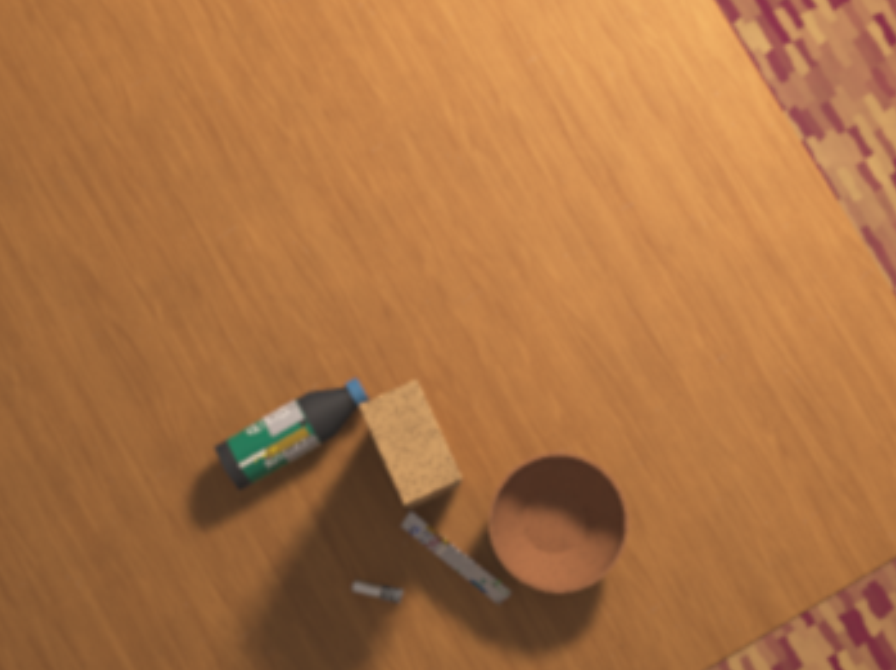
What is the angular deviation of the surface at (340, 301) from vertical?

90 degrees.

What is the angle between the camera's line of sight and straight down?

9 degrees.

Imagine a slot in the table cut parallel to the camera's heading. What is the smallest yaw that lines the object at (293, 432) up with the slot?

58 degrees.

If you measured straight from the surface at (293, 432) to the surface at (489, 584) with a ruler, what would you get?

9.8 in.

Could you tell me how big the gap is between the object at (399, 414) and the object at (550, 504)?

1.4 in.

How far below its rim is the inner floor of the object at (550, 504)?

2.0 in.

